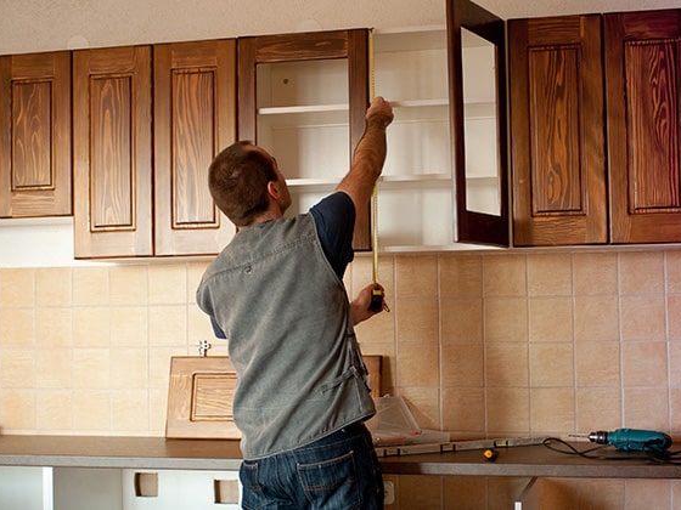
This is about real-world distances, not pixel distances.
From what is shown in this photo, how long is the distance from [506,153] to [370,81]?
0.47m

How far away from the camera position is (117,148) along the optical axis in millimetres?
2997

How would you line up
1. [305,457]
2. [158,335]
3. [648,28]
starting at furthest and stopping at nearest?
[158,335] > [648,28] > [305,457]

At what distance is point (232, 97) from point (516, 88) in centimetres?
90

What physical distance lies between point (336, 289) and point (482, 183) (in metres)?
0.94

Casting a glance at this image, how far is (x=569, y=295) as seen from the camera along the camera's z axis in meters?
2.97

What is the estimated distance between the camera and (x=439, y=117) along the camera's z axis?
3.04 m

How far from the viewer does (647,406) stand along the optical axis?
290cm

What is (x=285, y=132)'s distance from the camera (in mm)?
3177

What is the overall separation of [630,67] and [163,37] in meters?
1.65

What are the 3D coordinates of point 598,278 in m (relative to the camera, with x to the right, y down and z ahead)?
(0.85, 0.08, 2.96)

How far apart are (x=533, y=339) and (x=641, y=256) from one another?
0.44m

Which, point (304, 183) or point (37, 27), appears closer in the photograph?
point (304, 183)

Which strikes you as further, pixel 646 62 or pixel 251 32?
pixel 251 32

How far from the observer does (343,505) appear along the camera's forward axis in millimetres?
2168

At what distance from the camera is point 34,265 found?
338 cm

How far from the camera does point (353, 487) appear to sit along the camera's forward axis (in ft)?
7.16

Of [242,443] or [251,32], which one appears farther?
[251,32]

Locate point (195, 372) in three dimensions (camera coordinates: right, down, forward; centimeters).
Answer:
(-50, 41, 317)

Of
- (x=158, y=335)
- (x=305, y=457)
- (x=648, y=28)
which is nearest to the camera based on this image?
(x=305, y=457)

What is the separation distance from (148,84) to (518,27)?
1.20 meters

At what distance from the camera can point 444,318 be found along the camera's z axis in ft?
9.98

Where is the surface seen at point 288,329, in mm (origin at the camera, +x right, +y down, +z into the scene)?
(-122, 177, 2160)
